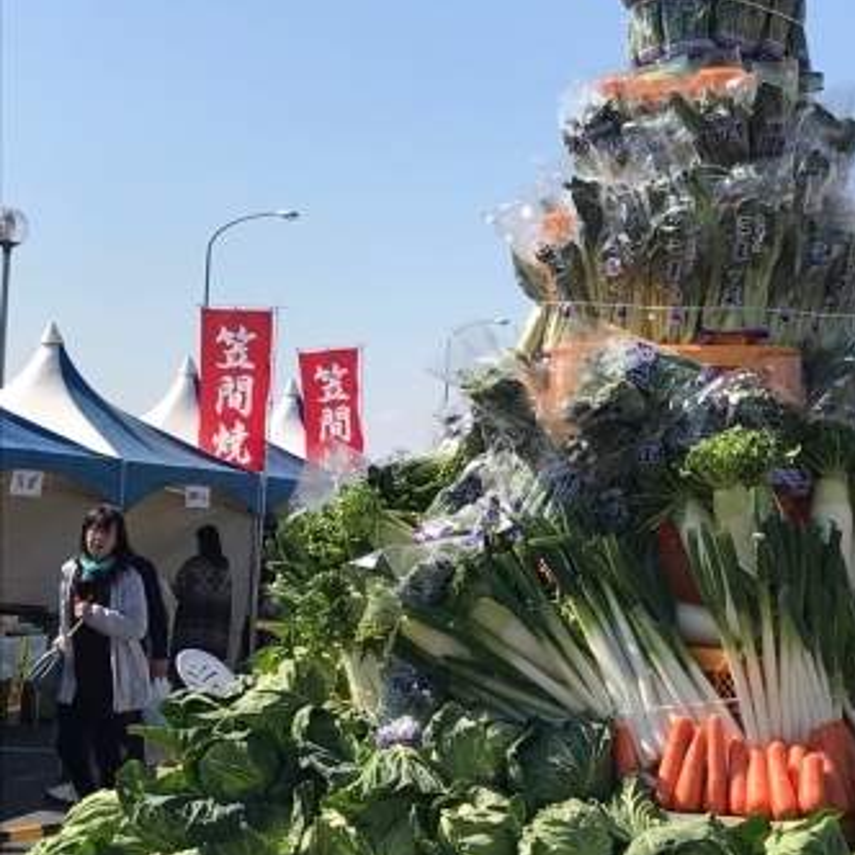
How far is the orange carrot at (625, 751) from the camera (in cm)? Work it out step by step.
Opposite edges: (618, 722), (627, 777)
Actual size ≈ 16.8 cm
Size in pixels = √((627 - 618)² + (777 - 722)²) = 56 px
Focal length ≈ 1410 px
Depth = focal length · actual size / size in pixels = 1410 · 16.8 / 56 = 423.0 cm
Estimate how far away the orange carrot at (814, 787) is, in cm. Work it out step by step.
Opposite edges: (808, 751), (814, 813)
Actual size ≈ 17.2 cm
Size in pixels = √((814 - 808)² + (813 - 751)²) = 62 px
Depth = focal length · actual size / size in pixels = 1410 · 17.2 / 62 = 391.2 cm
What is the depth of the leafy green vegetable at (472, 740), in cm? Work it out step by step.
Opposite edges: (423, 733), (506, 761)
Actual size ≈ 26.2 cm
Size in pixels = √((506 - 423)² + (761 - 733)²) = 88 px
Depth = focal length · actual size / size in pixels = 1410 · 26.2 / 88 = 419.8 cm
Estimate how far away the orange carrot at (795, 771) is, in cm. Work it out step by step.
Opposite edges: (804, 746), (795, 792)
Actual size ≈ 13.4 cm
Size in pixels = √((804 - 795)² + (792 - 746)²) = 47 px
Depth = focal length · actual size / size in pixels = 1410 · 13.4 / 47 = 402.0 cm
